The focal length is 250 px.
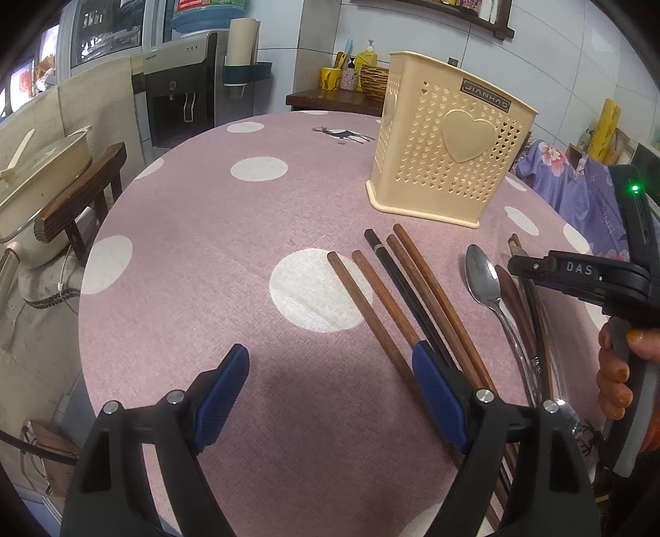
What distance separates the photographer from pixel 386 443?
0.352 feet

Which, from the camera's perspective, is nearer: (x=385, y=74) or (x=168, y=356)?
(x=168, y=356)

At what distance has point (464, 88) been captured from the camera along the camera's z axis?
137mm

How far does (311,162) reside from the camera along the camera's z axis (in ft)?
0.98

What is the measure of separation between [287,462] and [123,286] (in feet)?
0.54

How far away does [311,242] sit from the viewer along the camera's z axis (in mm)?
197

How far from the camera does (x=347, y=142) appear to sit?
1.216 feet

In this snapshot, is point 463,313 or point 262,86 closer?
point 463,313

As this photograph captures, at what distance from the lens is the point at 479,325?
163 millimetres

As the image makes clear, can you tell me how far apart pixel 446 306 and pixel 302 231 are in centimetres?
12.8

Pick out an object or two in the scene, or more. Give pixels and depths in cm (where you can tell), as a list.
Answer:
- metal spoon (482, 276): 17.8 cm
- wooden chair (82, 207)
- cream perforated utensil holder (446, 166): 19.8 cm
- pink dotted tablecloth (230, 231): 19.5 cm
- water dispenser (181, 94)
- yellow mug (331, 79): 82.3 cm

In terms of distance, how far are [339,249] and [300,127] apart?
12.90 inches

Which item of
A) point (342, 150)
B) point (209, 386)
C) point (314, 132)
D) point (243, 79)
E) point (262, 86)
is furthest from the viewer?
point (262, 86)

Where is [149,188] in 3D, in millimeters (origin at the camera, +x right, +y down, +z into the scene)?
(-215, -105, 230)

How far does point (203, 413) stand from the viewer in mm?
62

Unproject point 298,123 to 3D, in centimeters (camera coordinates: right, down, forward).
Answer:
(-6.2, -29.9, 42.1)

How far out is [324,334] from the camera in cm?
14.6

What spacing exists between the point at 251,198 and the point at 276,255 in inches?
3.28
